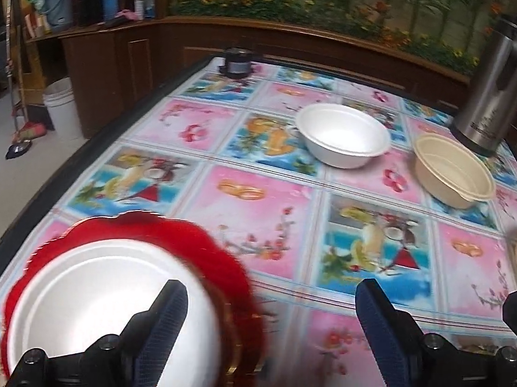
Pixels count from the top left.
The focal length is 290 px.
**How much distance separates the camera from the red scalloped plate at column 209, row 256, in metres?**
0.218

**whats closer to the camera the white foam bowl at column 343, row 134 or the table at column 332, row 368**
table

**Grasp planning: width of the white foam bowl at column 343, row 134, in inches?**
4.9

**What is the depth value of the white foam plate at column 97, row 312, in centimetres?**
18.2

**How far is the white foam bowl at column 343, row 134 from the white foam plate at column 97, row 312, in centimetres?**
38.2

